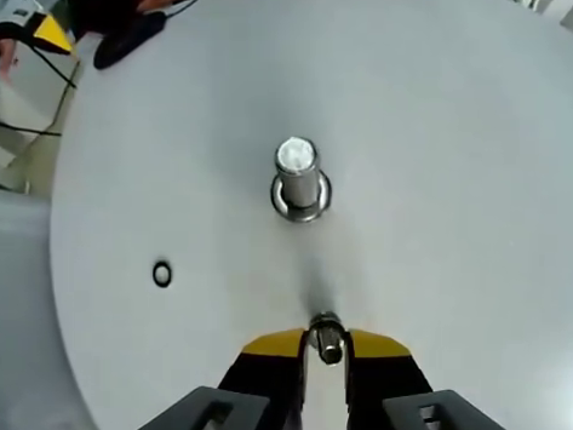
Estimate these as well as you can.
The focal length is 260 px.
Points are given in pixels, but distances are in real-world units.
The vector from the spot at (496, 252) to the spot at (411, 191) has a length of 3.3 inches.
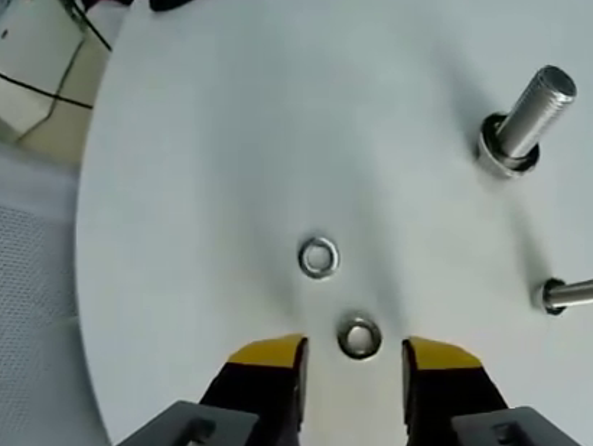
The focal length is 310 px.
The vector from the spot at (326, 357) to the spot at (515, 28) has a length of 10.7 inches.
